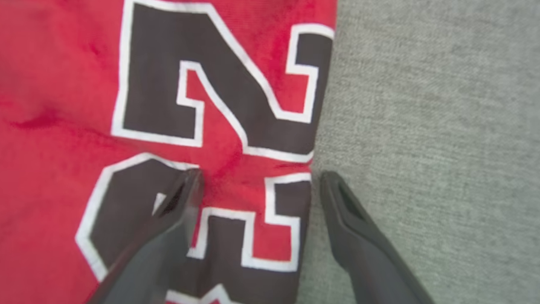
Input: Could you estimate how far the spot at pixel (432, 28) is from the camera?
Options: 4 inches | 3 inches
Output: 4 inches
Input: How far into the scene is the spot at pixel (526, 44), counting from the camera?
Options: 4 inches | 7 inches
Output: 4 inches
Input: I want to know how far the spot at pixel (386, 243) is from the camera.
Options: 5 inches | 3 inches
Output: 3 inches
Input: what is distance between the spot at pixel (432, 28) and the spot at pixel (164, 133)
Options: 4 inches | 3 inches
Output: 4 inches
